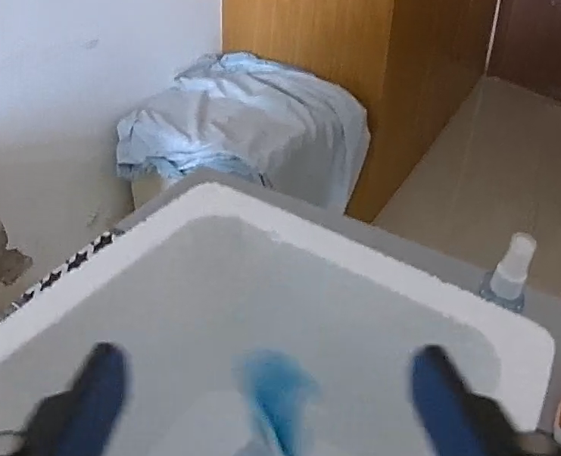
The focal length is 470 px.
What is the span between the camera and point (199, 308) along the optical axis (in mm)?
223

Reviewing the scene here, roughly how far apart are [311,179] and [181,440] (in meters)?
1.02

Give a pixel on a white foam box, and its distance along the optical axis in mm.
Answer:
(328, 245), 198 mm

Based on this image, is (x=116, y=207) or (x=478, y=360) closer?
(x=478, y=360)

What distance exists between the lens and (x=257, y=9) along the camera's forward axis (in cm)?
136.0

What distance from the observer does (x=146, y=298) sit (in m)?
0.19

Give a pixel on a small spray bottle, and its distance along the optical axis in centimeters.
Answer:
(506, 277), 27.1 centimeters

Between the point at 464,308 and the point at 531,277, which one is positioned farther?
the point at 531,277

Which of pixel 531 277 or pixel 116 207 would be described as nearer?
pixel 116 207

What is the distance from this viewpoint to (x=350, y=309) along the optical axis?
19.6 cm

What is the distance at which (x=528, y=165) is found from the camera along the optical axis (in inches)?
85.21

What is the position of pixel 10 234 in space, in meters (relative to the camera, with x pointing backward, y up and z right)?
(-1.057, -0.017, -0.696)

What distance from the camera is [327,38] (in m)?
1.29

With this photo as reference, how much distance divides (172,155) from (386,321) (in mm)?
1019

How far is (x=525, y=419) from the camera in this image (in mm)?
129

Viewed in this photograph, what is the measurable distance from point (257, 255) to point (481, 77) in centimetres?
359.9

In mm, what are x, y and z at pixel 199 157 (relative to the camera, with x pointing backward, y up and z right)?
(-1095, 168, -194)

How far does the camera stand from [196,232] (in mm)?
209

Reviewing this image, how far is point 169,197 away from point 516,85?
11.568ft
